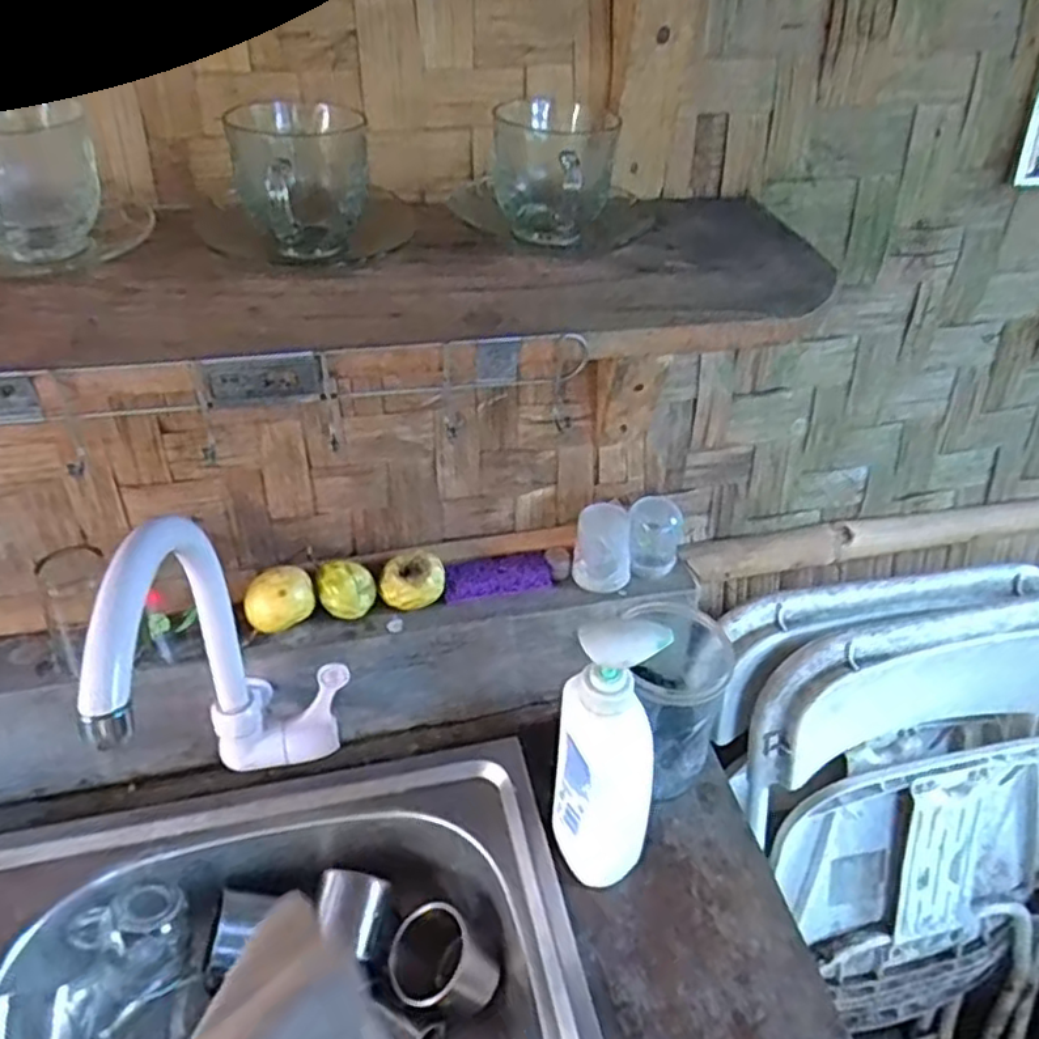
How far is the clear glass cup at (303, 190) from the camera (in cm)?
47.9
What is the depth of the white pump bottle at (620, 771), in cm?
58.5
